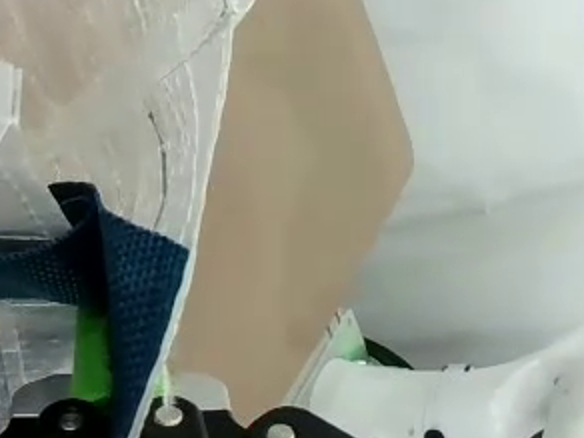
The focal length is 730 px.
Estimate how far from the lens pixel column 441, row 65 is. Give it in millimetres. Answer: Looks like 1185 millimetres.
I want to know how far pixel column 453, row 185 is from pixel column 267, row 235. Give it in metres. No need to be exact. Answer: I get 0.79 metres.
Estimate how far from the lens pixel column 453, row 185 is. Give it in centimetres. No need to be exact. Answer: Close to 128 centimetres.
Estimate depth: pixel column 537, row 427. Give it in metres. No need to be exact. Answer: Estimated at 0.67 metres.
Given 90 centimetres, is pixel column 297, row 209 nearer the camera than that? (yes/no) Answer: yes
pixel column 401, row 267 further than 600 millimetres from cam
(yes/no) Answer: yes
